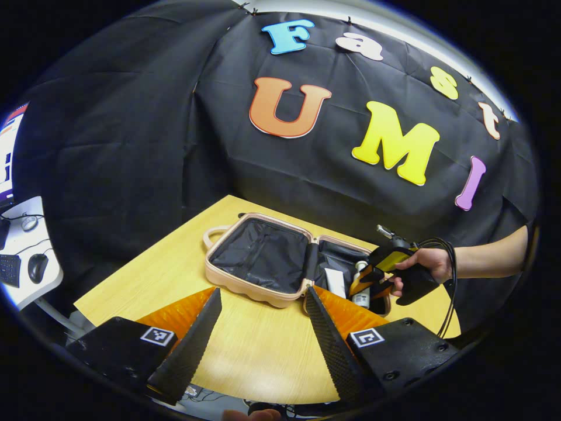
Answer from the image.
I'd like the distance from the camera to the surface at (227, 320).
10.6 inches
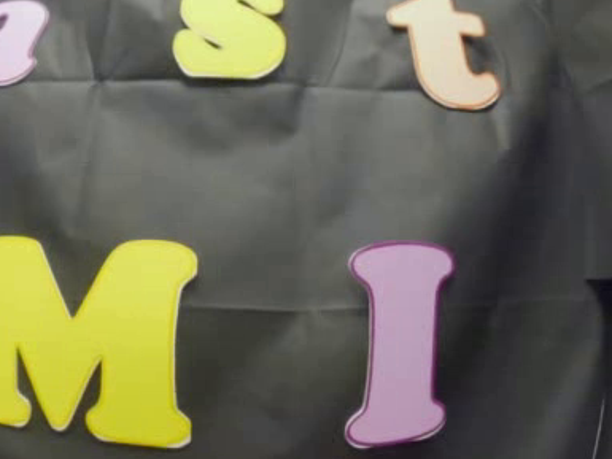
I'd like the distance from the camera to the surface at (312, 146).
30.9 inches
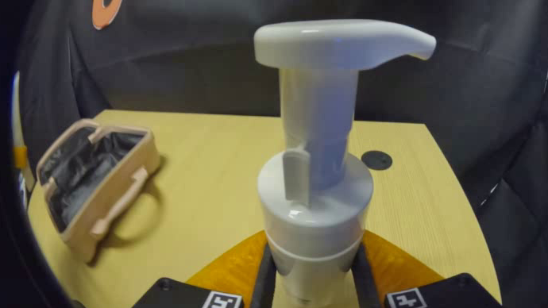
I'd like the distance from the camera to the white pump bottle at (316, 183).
3.4 inches
